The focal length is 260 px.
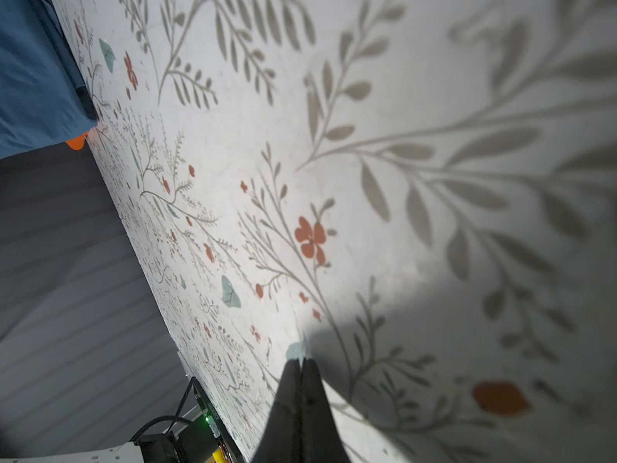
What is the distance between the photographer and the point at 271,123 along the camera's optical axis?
0.213 feet

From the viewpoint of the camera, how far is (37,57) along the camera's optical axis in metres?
0.248

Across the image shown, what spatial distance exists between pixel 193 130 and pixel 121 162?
22.5 cm

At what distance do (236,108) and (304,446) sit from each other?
0.086 meters

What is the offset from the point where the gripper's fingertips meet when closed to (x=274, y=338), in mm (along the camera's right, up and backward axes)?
(-12, 3, -23)

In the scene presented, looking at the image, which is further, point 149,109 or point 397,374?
point 149,109

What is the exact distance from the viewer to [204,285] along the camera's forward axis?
0.605 ft

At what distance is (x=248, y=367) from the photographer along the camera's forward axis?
0.579ft

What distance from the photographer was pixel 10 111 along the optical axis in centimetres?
25.7

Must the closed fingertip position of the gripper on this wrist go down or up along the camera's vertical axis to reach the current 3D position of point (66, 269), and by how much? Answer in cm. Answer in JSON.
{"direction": "down", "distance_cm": 2.8}

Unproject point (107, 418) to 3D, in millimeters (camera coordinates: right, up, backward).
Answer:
(-506, -442, -653)

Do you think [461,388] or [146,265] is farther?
[146,265]

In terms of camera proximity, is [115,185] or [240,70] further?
[115,185]

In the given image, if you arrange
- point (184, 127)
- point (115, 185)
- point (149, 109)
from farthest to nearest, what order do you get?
point (115, 185), point (149, 109), point (184, 127)

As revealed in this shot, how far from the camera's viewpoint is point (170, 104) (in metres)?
0.111

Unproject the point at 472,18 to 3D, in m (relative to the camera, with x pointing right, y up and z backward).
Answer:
(0.020, 0.024, -0.031)

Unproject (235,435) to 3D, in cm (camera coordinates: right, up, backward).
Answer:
(-10.8, -27.8, -38.3)

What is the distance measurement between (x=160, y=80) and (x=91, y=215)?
0.610m

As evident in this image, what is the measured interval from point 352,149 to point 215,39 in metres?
0.052

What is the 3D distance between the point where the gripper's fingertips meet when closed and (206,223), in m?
0.080

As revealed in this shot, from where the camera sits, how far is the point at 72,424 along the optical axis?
0.605 metres

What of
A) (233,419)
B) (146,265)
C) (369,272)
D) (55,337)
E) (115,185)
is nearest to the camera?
(369,272)

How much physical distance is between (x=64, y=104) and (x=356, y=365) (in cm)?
37.6

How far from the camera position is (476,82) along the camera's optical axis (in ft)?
0.108

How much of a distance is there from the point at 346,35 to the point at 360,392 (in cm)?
8.6

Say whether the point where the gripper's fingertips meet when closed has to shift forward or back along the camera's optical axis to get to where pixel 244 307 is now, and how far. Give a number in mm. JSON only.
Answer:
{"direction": "forward", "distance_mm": 39}

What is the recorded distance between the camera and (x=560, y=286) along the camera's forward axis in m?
0.034
